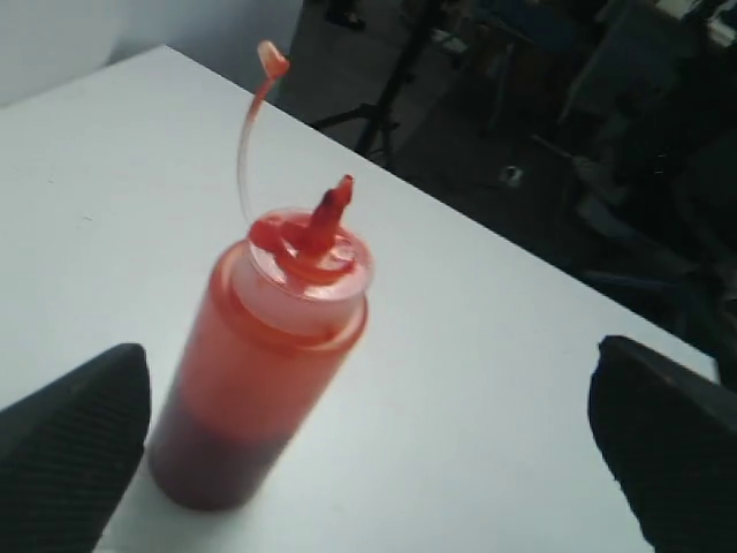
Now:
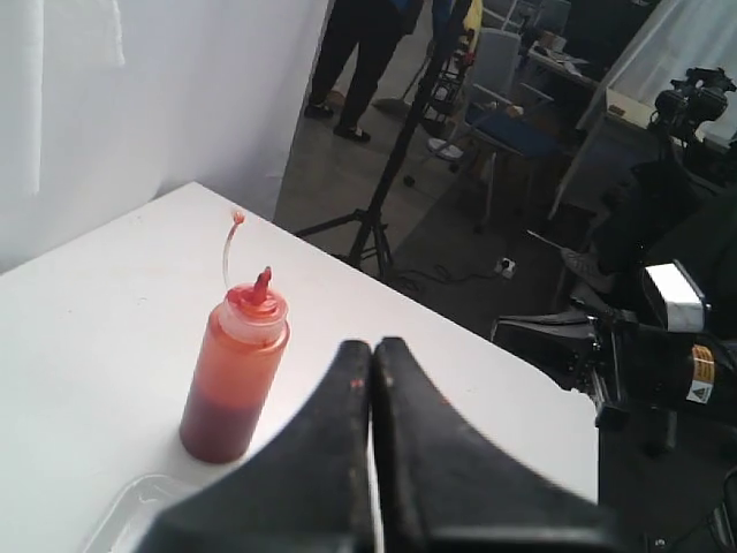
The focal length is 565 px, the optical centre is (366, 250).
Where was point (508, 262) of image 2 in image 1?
[514, 170]
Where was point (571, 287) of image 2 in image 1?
[577, 199]
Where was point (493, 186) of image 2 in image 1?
[502, 83]
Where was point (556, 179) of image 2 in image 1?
[567, 79]
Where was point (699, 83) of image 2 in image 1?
out of view
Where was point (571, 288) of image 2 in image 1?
[577, 200]
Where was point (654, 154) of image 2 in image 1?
[686, 52]
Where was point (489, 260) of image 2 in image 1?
[494, 168]
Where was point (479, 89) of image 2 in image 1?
out of view
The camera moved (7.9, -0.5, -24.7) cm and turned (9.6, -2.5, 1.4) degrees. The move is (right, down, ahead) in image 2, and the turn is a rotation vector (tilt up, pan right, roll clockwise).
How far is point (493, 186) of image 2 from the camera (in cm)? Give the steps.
Match in image 1: (502, 83)
Lens distortion: small
Corrected for the turn = (502, 83) rotated by (-9.6, 2.5, -1.4) degrees = (520, 177)
Shift in x = 520 - 493 = 27 px
Pixels from centre = 520 - 366 = 154 px
Depth = (focal length * move right - pixels from centre * move ahead) / shift = (565 * 7.9 - 154 * (-24.7)) / 27 = (4463.5 - (-3803.8)) / 27 = 8267.3 / 27 = 306.2 cm
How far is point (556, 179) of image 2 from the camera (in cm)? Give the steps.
Match in image 1: (567, 79)
Lens distortion: small
Corrected for the turn = (567, 79) rotated by (-9.6, 2.5, -1.4) degrees = (584, 171)
Shift in x = 584 - 556 = 28 px
Pixels from centre = 584 - 366 = 218 px
Depth = (focal length * move right - pixels from centre * move ahead) / shift = (565 * 7.9 - 218 * (-24.7)) / 28 = (4463.5 - (-5384.6)) / 28 = 9848.1 / 28 = 351.7 cm
